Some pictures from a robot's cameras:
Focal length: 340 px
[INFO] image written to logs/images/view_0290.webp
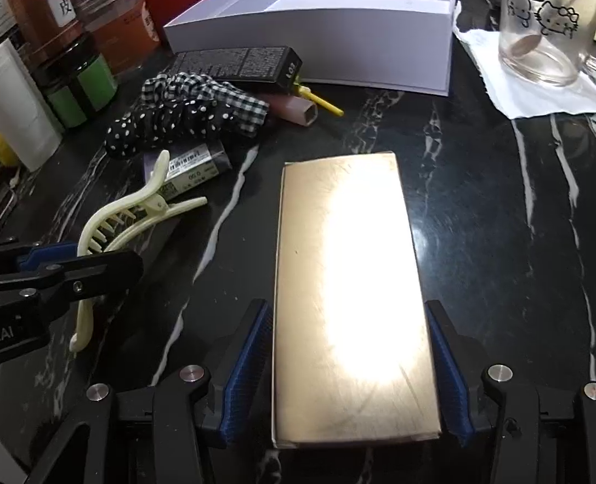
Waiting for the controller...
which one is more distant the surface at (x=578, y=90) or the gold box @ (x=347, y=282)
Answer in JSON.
{"result": "surface at (x=578, y=90)"}
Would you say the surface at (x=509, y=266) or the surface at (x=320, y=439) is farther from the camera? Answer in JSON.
{"result": "surface at (x=509, y=266)"}
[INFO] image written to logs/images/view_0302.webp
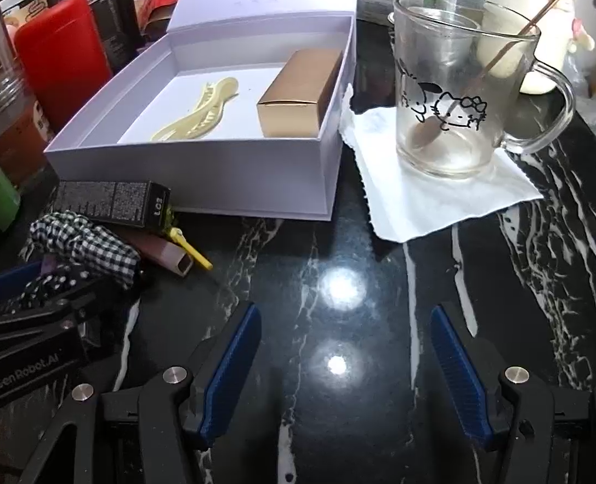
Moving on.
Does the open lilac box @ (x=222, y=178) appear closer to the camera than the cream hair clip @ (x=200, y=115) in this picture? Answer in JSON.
{"result": true}
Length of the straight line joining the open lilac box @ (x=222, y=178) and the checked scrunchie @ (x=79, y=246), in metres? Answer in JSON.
{"result_m": 0.097}
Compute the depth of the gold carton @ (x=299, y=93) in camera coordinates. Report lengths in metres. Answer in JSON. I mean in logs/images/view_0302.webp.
{"result_m": 0.215}
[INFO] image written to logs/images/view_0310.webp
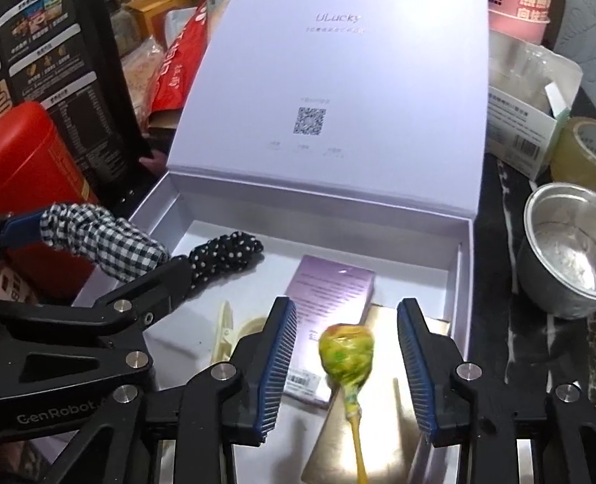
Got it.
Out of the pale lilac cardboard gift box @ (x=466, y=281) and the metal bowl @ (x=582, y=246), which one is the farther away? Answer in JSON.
{"result": "metal bowl"}
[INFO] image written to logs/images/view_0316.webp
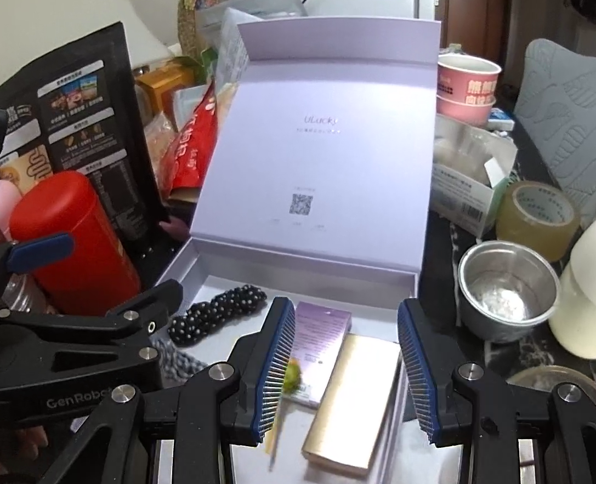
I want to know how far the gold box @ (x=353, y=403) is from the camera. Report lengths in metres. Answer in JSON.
{"result_m": 0.207}
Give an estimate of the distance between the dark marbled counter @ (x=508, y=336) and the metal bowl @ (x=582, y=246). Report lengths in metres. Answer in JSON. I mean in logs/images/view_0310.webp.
{"result_m": 0.096}
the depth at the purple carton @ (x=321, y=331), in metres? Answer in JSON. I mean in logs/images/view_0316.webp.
{"result_m": 0.275}
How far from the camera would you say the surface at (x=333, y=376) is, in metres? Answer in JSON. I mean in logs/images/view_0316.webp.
{"result_m": 0.226}
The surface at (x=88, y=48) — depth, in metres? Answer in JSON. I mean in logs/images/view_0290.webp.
{"result_m": 0.236}
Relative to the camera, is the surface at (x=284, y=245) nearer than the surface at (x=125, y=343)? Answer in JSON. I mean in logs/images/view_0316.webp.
{"result": false}
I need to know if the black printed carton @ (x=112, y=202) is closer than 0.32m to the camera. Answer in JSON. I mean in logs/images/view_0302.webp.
{"result": true}
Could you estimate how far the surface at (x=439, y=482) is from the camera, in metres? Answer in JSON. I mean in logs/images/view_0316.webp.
{"result_m": 0.182}
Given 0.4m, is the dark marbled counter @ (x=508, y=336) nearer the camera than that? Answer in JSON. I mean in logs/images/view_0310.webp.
{"result": true}
